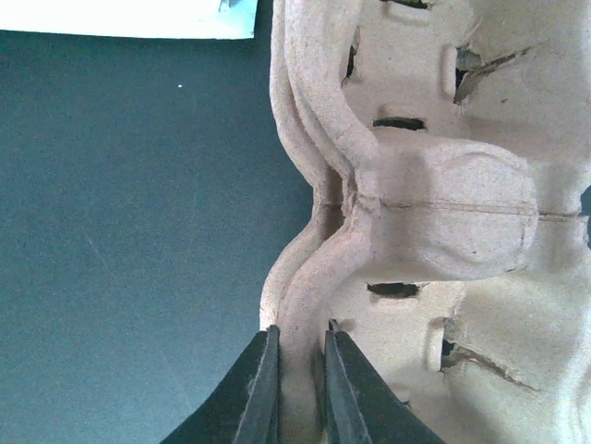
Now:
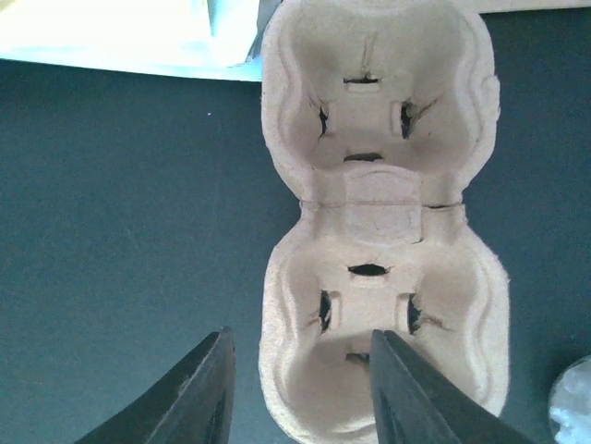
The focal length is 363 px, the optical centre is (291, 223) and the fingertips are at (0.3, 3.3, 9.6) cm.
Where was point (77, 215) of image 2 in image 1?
[27, 223]
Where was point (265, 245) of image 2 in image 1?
[260, 254]
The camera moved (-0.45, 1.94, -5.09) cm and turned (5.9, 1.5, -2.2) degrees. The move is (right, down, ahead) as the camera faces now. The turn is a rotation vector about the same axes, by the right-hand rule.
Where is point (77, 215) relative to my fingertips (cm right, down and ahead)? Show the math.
Match in image 1: (27, 223)
Lens distortion: small
Corrected for the turn = (27, 223) rotated by (-5.9, -1.5, 2.2) degrees = (11, 250)
Parallax in x = 11 − 77 = -66 px
Pixels from centre = 11 − 291 = -280 px
Depth = (focal length × move right − pixels from centre × move ahead) ÷ parallax = (363 × (-0.45) − (-280) × (-5.09)) ÷ (-66) = (-163.35 − 1425.2) ÷ (-66) = -1588.55 ÷ (-66) = 24.1 cm
Right of the camera ≈ -14.4 cm
Down from the camera ≈ -0.5 cm
From the fingertips = (right, down, depth) − fingertips = (-14.4, -0.5, 24.1) − (0.3, 3.3, 9.6) = (-14.7, -3.8, 14.5) cm
Between the fingers? no
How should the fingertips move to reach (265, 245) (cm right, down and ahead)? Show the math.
Match in image 1: (260, 254)
Lens distortion: small
Corrected for the turn = (260, 254) rotated by (-5.9, -1.5, 2.2) degrees = (248, 291)
Parallax in y = 291 − 245 = 46 px
Pixels from centre = 291 − 223 = 68 px
Depth = (focal length × move down − pixels from centre × move ahead) ÷ parallax = (363 × 1.94 − 68 × (-5.09)) ÷ 46 = (704.22 − (-346.12)) ÷ 46 = 1050.34 ÷ 46 = 22.8 cm
Right of the camera = (x − centre x) × depth ÷ focal length = (265 − 291) × 22.8 ÷ 363 = -1.6 cm
Down from the camera = (y − centre y) × depth ÷ focal length = (245 − 223) × 22.8 ÷ 363 = 1.4 cm
From the fingertips = (right, down, depth) − fingertips = (-1.6, 1.4, 22.8) − (0.3, 3.3, 9.6) = (-1.9, -1.9, 13.2) cm
Between the fingers? no
